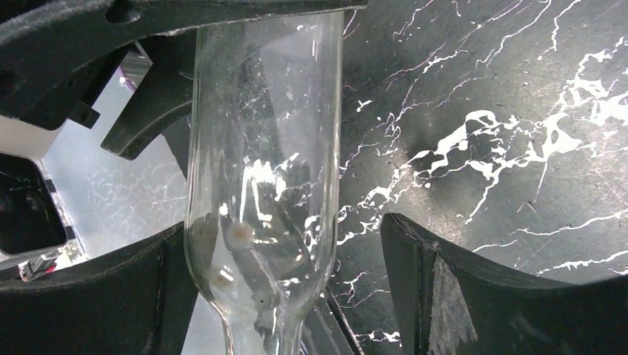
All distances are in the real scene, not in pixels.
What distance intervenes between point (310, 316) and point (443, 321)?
0.306 m

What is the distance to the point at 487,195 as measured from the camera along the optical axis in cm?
25.2

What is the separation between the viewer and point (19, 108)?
0.274 ft

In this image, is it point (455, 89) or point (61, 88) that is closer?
point (61, 88)

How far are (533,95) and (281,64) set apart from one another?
0.206m

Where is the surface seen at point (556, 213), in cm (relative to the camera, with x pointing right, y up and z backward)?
(17.6, -2.4, -23.1)

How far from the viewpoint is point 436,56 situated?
0.255m

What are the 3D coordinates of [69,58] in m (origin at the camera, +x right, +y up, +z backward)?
(-0.064, 0.032, -0.083)

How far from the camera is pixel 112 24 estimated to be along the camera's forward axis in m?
0.082

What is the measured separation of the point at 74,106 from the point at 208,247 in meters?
0.078

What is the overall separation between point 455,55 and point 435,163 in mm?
87

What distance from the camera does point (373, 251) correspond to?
309 mm

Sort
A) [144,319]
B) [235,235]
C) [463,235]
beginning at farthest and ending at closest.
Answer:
[463,235] > [235,235] > [144,319]

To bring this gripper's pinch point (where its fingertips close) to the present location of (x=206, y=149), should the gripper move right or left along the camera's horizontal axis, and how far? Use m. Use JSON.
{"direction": "left", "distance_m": 0.029}

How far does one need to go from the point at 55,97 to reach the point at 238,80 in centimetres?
6.7

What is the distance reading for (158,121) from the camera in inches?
6.21

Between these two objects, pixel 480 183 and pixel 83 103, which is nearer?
pixel 83 103

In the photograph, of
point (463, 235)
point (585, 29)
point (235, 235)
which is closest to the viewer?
point (235, 235)

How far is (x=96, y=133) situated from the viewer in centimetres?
53.8

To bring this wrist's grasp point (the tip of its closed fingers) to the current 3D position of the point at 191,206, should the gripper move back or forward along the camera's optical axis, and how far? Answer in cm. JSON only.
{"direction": "back", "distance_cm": 3.4}

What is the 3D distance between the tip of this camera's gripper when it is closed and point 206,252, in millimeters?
49

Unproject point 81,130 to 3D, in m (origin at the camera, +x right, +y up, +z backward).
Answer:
(-0.413, 0.089, -0.564)

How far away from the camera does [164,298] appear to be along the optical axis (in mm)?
99

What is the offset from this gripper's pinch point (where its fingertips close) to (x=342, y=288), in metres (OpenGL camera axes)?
(0.037, -0.094, -0.185)

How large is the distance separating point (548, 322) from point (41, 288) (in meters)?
0.088

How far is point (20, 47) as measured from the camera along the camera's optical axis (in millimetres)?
73

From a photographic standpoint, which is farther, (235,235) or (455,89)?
(455,89)
